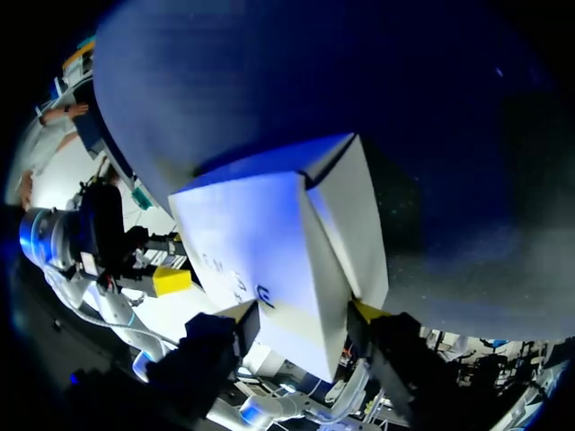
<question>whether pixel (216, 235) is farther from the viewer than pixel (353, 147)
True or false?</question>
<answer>True.</answer>
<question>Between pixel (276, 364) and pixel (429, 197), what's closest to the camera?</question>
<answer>Pixel (429, 197).</answer>
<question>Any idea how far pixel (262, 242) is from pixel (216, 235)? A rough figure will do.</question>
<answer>49 mm.</answer>
